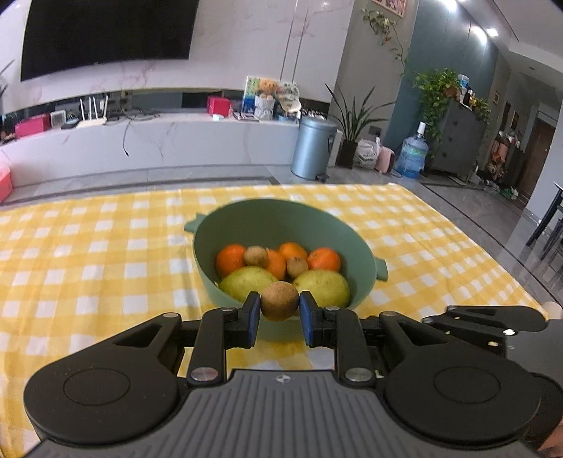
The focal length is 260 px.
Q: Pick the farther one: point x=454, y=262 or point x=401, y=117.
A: point x=401, y=117
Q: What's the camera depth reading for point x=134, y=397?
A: 0.05 meters
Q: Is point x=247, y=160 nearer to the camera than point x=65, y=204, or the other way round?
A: point x=65, y=204
